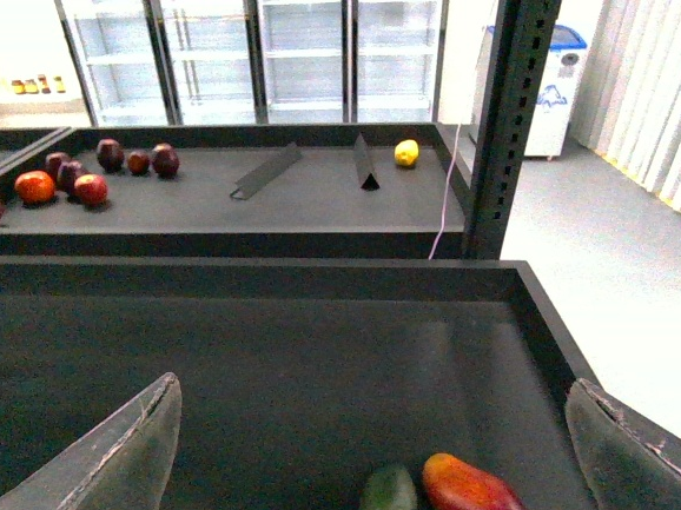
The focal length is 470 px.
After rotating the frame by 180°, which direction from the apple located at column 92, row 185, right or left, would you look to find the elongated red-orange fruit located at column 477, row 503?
left
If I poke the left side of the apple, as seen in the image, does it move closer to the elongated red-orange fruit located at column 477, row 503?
yes
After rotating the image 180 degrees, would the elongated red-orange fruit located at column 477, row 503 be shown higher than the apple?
yes
